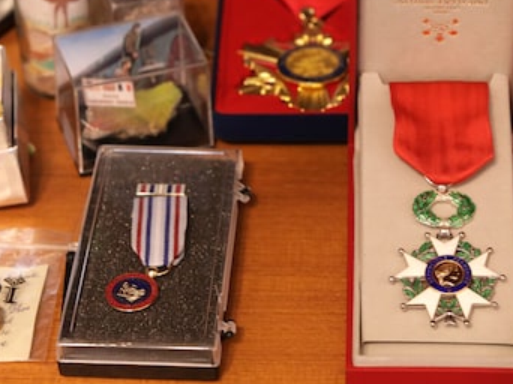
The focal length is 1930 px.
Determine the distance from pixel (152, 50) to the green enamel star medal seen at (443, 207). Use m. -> My estimate is 0.141 metres.
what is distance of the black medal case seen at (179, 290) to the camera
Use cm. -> The camera is 69.3 centimetres from the black medal case seen at (179, 290).
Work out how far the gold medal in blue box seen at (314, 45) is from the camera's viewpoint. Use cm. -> It's about 78.6 centimetres away.
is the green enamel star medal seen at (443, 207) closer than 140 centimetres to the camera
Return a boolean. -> true
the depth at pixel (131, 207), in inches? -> Estimated at 28.6 inches.
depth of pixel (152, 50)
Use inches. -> It's roughly 30.2 inches from the lens.
